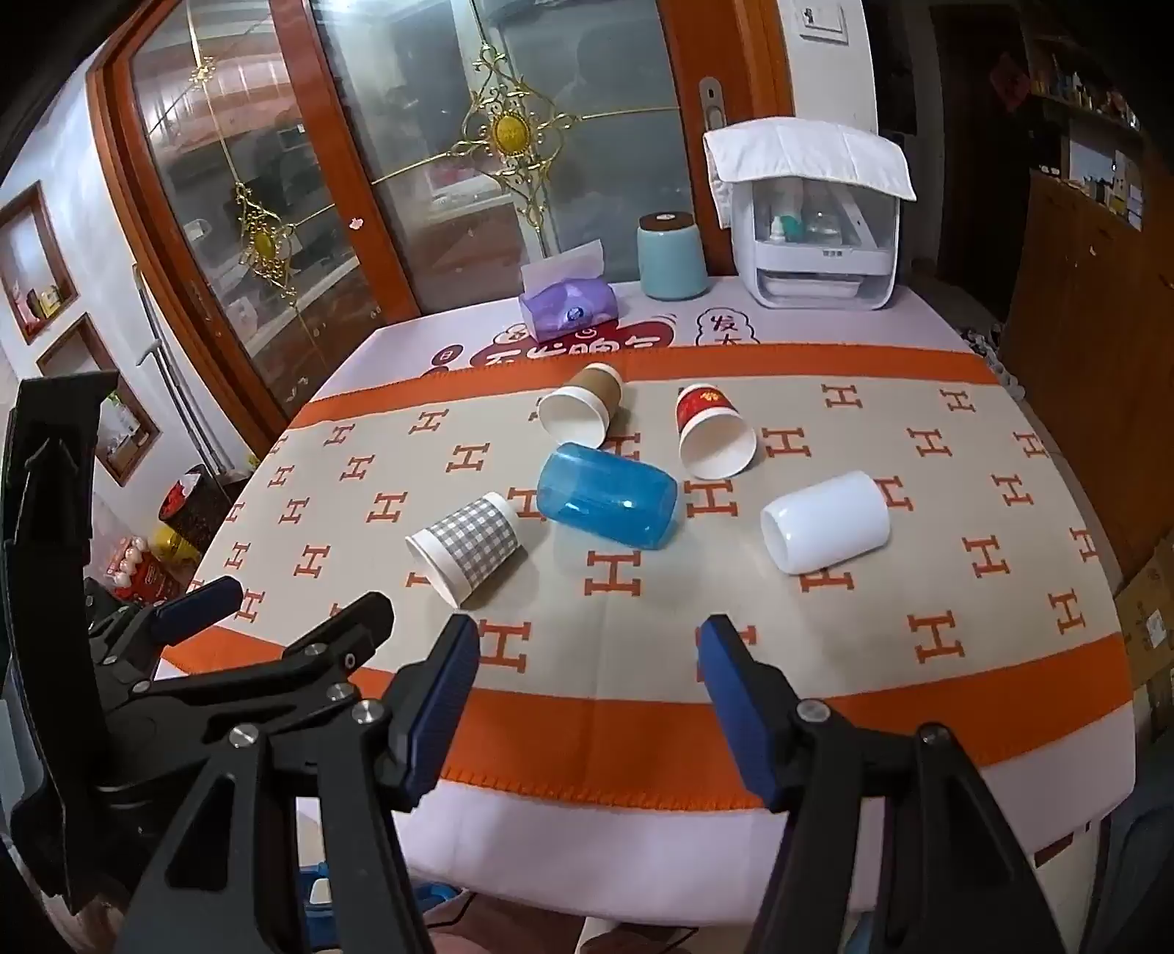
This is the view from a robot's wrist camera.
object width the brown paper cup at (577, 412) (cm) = 6
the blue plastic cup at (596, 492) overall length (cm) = 11
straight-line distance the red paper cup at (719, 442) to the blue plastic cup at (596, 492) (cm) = 12
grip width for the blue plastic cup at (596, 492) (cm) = 7
